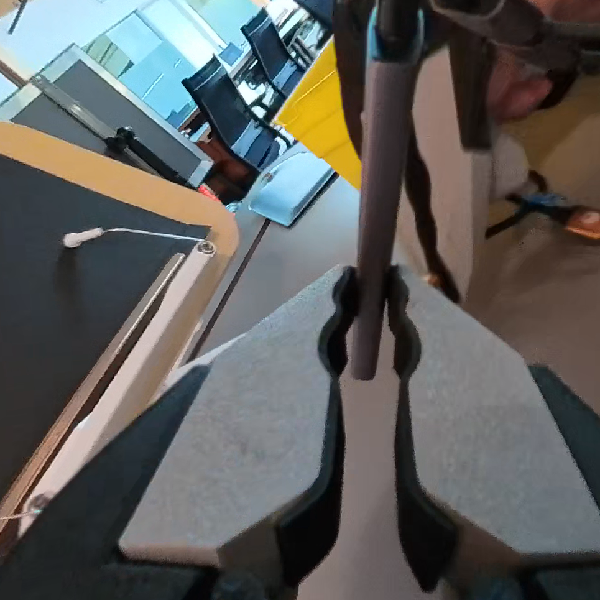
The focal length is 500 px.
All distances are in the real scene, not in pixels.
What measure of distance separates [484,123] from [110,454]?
0.582 feet

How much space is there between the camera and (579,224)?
0.728ft

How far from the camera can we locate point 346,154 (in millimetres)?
452

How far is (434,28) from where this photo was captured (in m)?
0.194

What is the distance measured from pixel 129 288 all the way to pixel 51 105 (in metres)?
0.704

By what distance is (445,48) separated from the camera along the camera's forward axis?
192 mm

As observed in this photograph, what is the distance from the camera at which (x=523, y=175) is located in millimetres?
223

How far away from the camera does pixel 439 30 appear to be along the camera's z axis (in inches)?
7.58

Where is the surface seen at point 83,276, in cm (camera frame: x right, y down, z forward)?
(-14.0, -1.5, 36.0)

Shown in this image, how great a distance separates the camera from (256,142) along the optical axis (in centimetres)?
304.3

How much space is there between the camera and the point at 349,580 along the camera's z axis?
20.4 centimetres

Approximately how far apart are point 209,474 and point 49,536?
21 mm

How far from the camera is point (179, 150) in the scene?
1.044 meters

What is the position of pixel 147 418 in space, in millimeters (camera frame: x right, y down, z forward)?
(-25, 20, 88)

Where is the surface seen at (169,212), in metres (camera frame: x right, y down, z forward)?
(-0.099, -0.069, 0.419)

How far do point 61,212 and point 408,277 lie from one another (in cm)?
34.0
